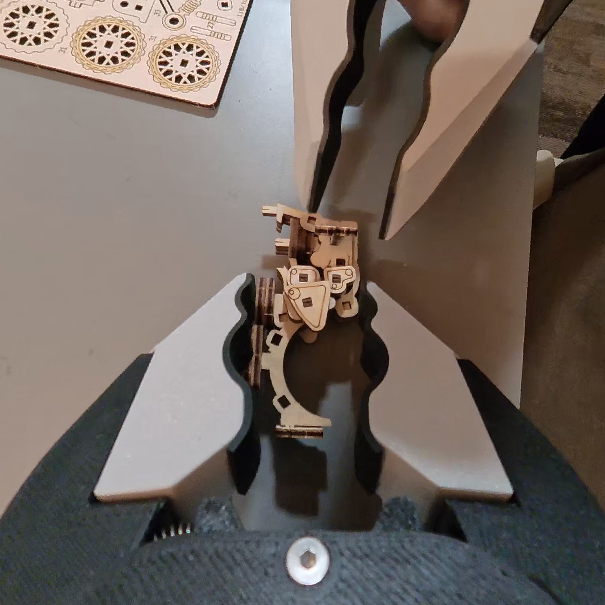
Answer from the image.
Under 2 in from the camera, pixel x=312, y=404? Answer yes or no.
No.
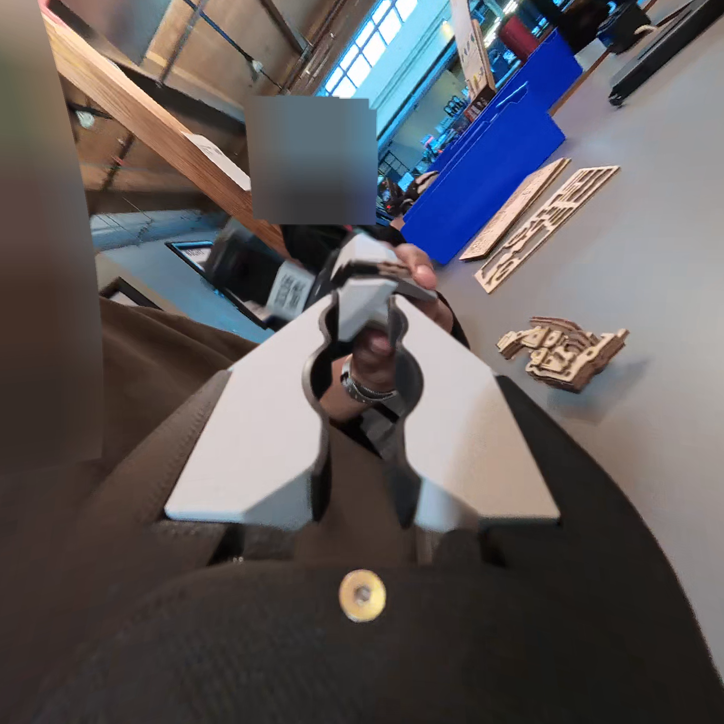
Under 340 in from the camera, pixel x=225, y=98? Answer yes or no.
Yes.
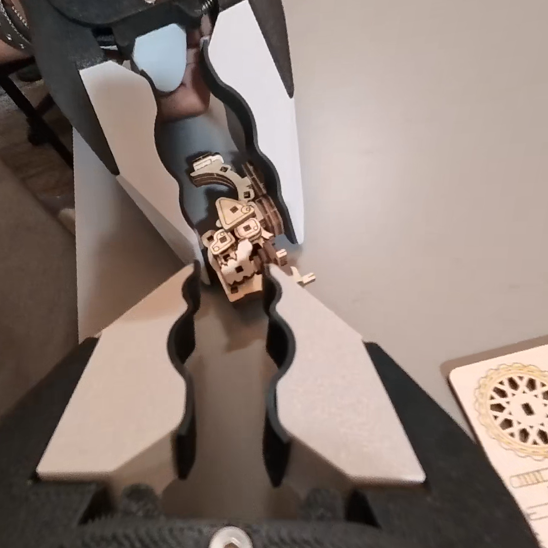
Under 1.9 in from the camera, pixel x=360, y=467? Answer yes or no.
No.
